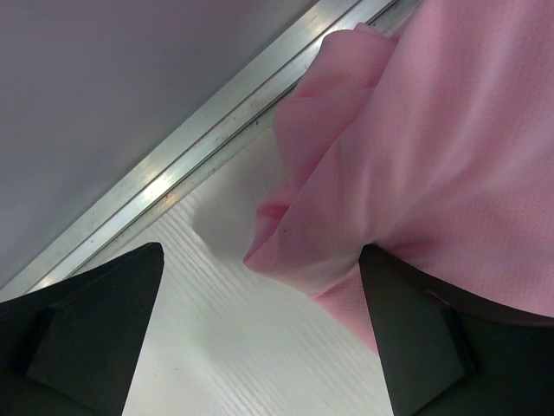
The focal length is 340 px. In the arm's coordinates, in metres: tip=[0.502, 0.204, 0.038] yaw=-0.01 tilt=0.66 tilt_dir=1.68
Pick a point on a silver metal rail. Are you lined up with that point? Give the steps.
Silver metal rail: pixel (217, 143)
Spot straight below the gripper: (261, 251)
Gap right in the picture ≈ -0.024 m
Gap up in the picture ≈ 0.047 m
Picture right, in the arm's axes = (cos(yaw), sin(yaw)) = (cos(-0.01), sin(-0.01)) = (1.000, -0.010)
Picture up, in the arm's axes = (-sin(yaw), cos(yaw)) = (0.010, 1.000)
Move = gap right × picture right + gap up × picture up = -0.024 × (1.000, -0.010) + 0.047 × (0.010, 1.000) = (-0.024, 0.047) m
Target = tip + move = (0.502, 0.204) + (-0.024, 0.047) = (0.478, 0.251) m
Length of the move = √((-0.024)² + 0.047²) = 0.053 m
Lined up (within 0.02 m)? 0.053 ≥ 0.02, so no
